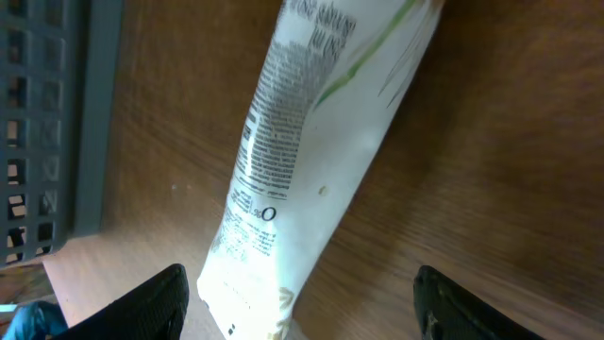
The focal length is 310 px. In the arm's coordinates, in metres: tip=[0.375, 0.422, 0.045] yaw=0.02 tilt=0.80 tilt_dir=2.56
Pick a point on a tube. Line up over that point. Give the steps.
Tube: at (349, 43)
Where the gripper would land: (374, 248)
Gap right in the picture: about 0.014 m, after correcting for the viewing angle (in raw pixels, the point is left of the landing spot)
Gap up in the picture: about 0.072 m
Picture right, in the arm's axes = (cos(yaw), sin(yaw)) = (cos(0.02), sin(0.02)) = (1.000, 0.020)
Picture up, in the arm's axes = (-sin(yaw), cos(yaw)) = (-0.020, 1.000)
Move = gap right * picture right + gap up * picture up = 0.014 * (1.000, 0.020) + 0.072 * (-0.020, 1.000) = (0.013, 0.072) m
New position = tip + move = (0.375, 0.422) + (0.013, 0.072) = (0.388, 0.494) m
Length of the move = sqrt(0.013^2 + 0.072^2) = 0.073 m
Lined up already (within 0.02 m)? 0.073 >= 0.02, so no
